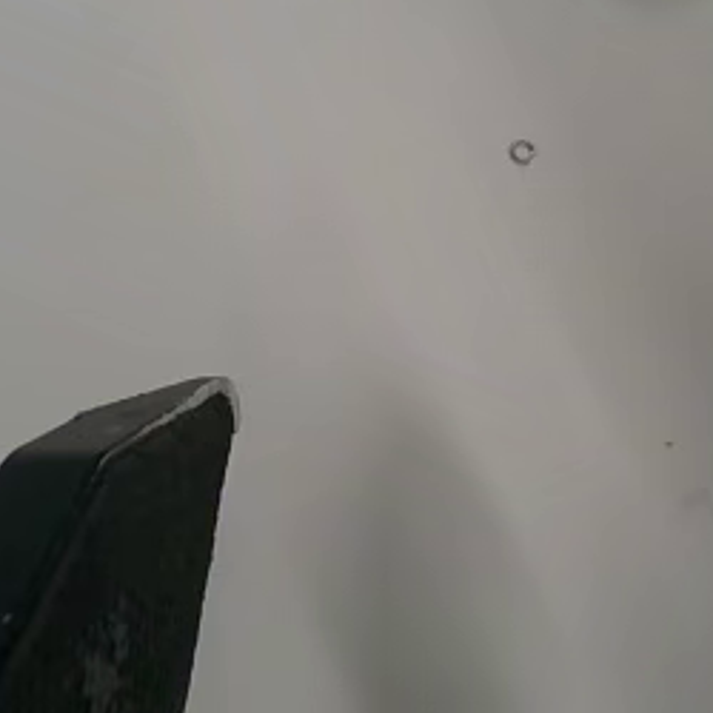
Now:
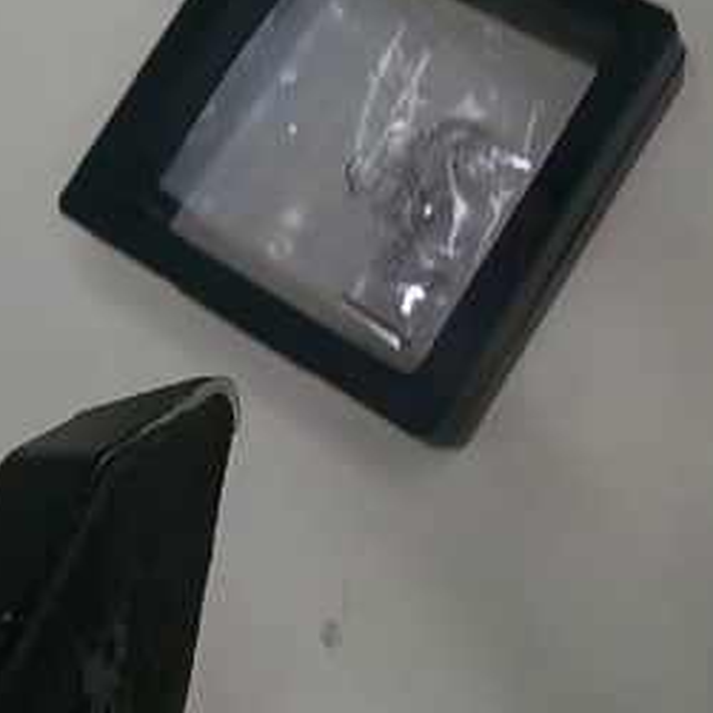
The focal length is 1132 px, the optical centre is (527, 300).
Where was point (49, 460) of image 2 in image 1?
on the gripper
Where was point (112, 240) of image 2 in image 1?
out of view
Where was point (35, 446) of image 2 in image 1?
on the gripper
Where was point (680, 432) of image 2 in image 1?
out of view
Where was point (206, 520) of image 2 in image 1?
on the gripper
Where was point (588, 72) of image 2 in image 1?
out of view
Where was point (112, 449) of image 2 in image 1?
on the gripper
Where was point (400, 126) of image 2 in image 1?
out of view
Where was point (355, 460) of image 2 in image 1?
out of view
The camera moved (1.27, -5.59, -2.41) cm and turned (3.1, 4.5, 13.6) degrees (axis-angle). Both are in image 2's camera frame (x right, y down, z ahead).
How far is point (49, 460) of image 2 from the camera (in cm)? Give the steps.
Match in image 1: it moves with the camera, so can't triangulate
Estimated depth ≈ 7.4 cm
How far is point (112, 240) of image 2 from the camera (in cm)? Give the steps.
Match in image 1: out of view, so can't triangulate
Estimated depth ≈ 16.9 cm
